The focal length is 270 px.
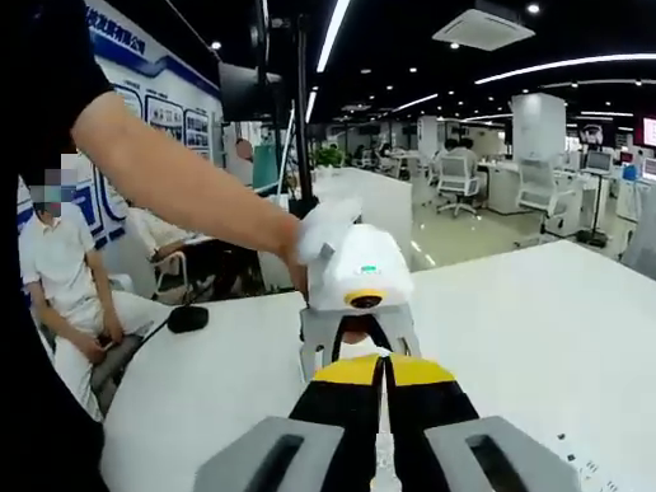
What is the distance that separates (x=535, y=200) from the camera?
2063 mm

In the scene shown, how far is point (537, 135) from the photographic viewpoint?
3304mm

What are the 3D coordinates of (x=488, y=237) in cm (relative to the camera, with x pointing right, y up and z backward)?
(176.9, 9.0, -261.2)

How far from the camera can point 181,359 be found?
398 millimetres

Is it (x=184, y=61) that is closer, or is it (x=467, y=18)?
(x=467, y=18)

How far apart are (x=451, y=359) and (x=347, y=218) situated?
296mm

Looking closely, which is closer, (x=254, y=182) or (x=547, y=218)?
(x=254, y=182)

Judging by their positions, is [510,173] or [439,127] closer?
[510,173]

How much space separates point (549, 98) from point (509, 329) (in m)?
5.172

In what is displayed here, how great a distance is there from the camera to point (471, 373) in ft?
1.000

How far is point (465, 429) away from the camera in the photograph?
52 millimetres

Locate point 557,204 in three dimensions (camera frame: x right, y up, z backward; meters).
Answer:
(2.225, 0.406, -1.922)

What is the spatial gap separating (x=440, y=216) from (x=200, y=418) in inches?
145.54

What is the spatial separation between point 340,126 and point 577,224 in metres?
4.298

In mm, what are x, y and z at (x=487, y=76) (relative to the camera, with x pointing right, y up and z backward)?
(2739, 3102, -3540)

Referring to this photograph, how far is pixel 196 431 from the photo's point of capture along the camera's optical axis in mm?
261

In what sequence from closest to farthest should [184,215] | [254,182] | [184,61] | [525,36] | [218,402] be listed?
[184,215] → [218,402] → [254,182] → [525,36] → [184,61]

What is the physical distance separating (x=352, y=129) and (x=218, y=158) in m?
2.563

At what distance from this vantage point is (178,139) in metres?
2.853

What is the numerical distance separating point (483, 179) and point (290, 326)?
3972 millimetres

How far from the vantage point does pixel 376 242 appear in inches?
6.76

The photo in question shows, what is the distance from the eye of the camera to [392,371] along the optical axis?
94 mm

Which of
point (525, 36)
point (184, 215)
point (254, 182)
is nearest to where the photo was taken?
point (184, 215)
